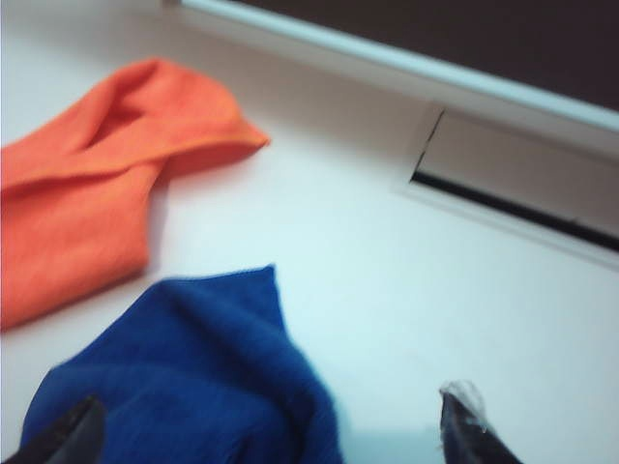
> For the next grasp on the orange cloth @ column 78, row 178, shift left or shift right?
left
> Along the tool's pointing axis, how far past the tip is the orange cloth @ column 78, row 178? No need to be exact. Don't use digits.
twenty-one centimetres
